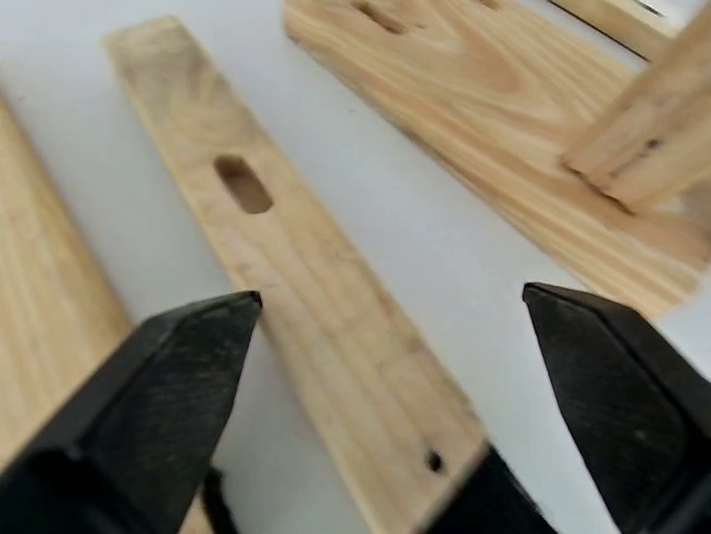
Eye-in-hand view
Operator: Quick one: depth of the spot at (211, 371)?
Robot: About 73 mm.
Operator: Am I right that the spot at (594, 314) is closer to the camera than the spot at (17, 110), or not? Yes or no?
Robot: Yes.
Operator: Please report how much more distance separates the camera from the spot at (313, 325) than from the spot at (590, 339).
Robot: About 29 mm.
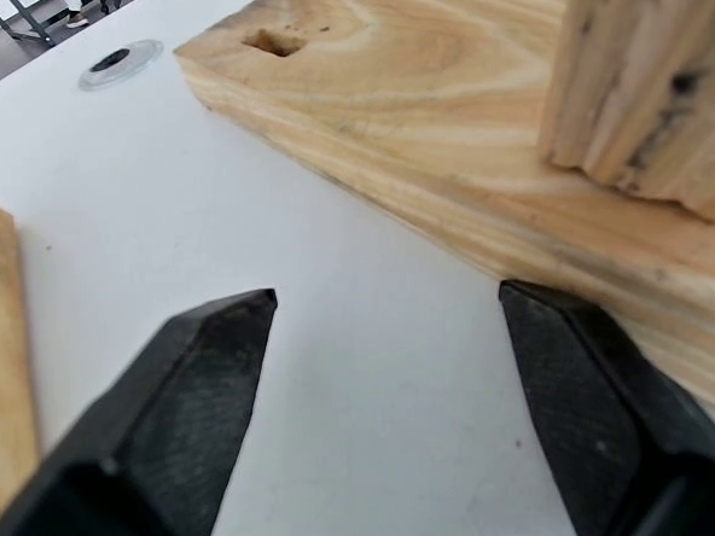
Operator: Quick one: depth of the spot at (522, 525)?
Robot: About 78 mm.
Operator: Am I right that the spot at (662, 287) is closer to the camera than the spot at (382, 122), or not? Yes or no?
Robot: Yes.
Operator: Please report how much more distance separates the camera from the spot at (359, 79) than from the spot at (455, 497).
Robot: About 41 mm.
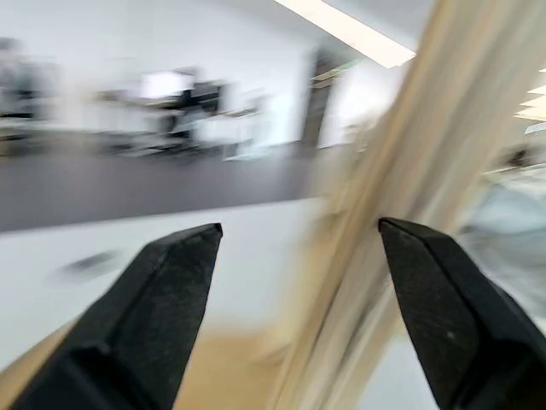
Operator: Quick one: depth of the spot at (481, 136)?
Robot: About 94 mm.
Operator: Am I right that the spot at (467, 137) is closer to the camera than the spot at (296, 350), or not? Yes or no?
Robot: Yes.
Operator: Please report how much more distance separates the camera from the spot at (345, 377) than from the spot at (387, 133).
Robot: About 36 mm.
